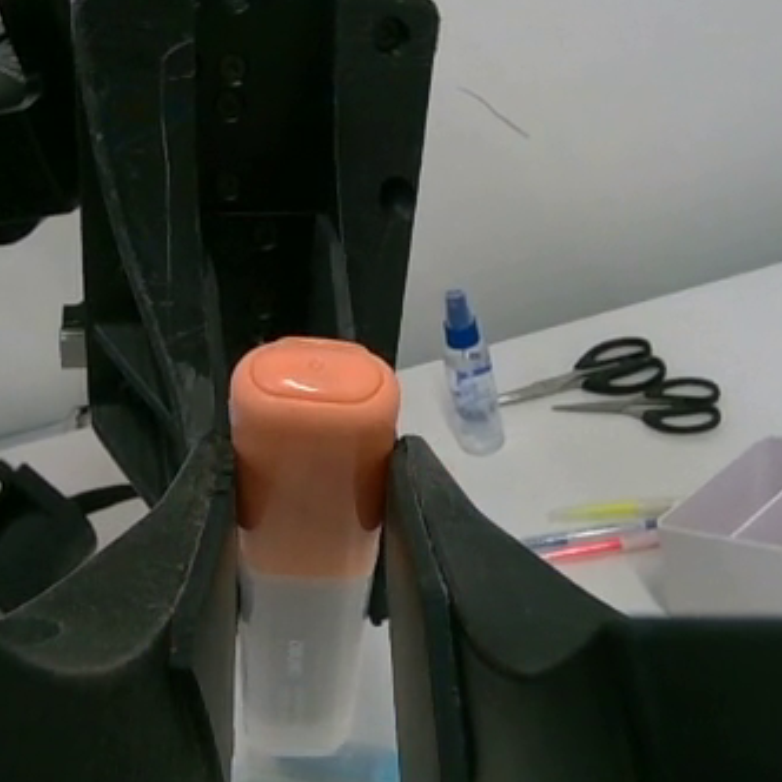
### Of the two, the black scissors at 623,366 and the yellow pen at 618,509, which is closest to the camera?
the yellow pen

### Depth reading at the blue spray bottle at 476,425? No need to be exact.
~65 centimetres

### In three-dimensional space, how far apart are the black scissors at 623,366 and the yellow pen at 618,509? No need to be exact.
~15 centimetres

